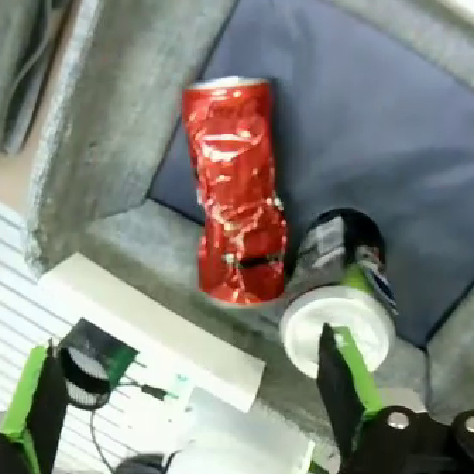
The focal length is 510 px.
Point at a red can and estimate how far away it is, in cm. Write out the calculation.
Position in the image: (225, 110)
Edge pixels: (225, 78), (248, 304)
Size in the image = √((248 - 225)² + (304 - 78)²) = 227 px
Actual size ≈ 12.4 cm
Depth = focal length × actual size / size in the image = 510 × 12.4 / 227 = 27.9 cm
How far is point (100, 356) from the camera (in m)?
0.511
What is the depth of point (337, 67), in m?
0.267
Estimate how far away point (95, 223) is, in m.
0.329
